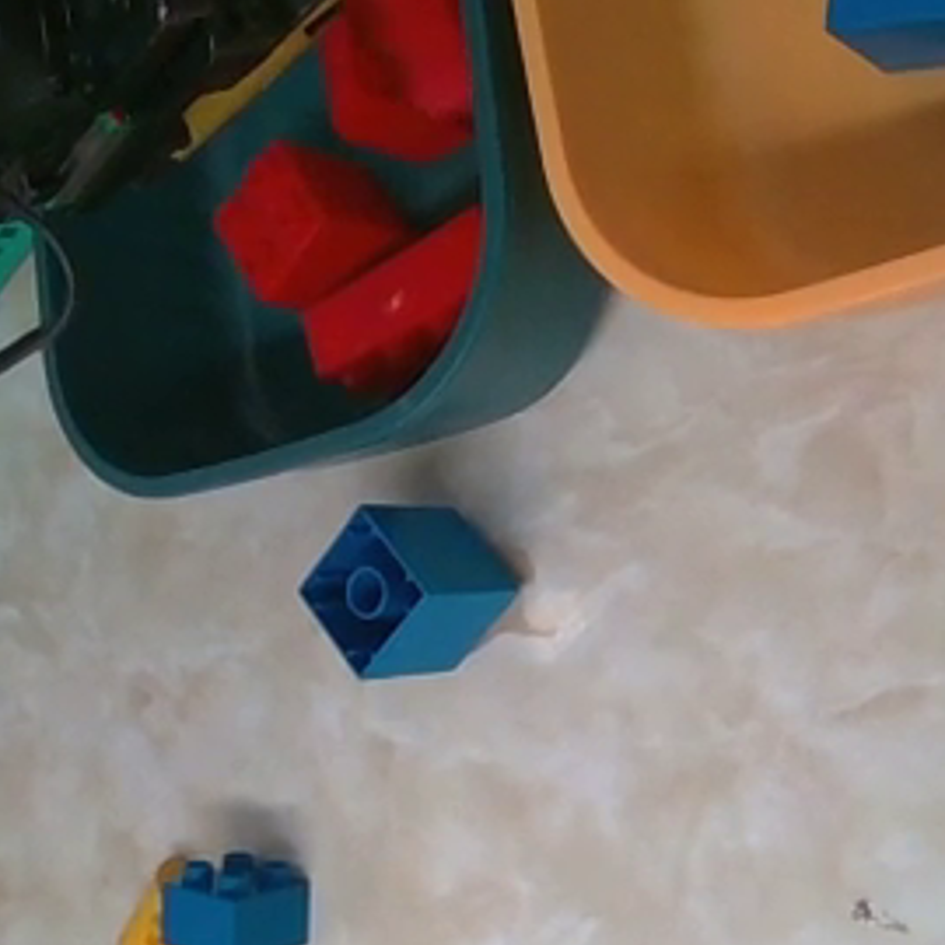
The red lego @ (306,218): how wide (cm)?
4.4 cm.
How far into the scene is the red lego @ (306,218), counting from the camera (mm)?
364 mm.
